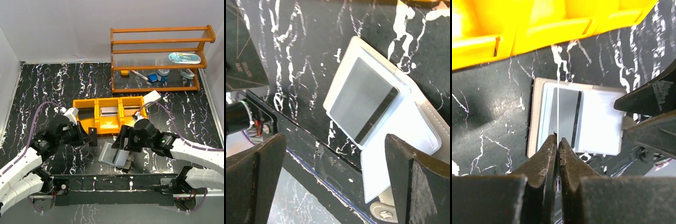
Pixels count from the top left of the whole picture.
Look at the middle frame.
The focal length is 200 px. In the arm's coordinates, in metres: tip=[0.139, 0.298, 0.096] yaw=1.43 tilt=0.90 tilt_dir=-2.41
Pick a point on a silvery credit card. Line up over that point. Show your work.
Silvery credit card: pixel (363, 100)
Going straight down, the gripper lands at: (385, 114)
Error right in the image: about -0.026 m
Error up in the image: about 0.008 m
Image right, in the arm's axes = (cos(yaw), sin(yaw)) = (cos(1.43), sin(1.43)) = (0.140, 0.990)
Image up, in the arm's axes = (-sin(yaw), cos(yaw)) = (-0.990, 0.140)
Move = error right * image right + error up * image up = -0.026 * (0.140, 0.990) + 0.008 * (-0.990, 0.140) = (-0.012, -0.025) m
Goal = tip + move = (0.139, 0.298) + (-0.012, -0.025) = (0.127, 0.273) m
Distance to move = sqrt((-0.012)^2 + (-0.025)^2) = 0.028 m
Lined up already (within 0.02 m)? 0.028 >= 0.02, so no
